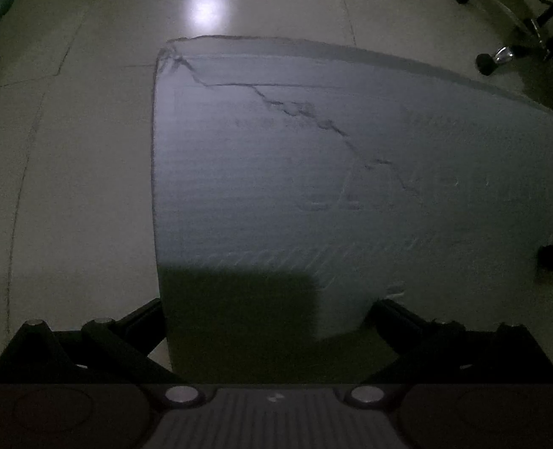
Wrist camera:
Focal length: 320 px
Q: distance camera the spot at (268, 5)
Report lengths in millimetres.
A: 588 mm
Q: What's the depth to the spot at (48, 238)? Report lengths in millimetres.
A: 412 mm
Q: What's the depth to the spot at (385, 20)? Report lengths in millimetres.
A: 652 mm
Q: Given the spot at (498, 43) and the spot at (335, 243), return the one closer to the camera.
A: the spot at (335, 243)
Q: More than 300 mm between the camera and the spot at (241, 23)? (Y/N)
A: Y
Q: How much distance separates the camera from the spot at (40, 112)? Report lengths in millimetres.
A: 447 mm
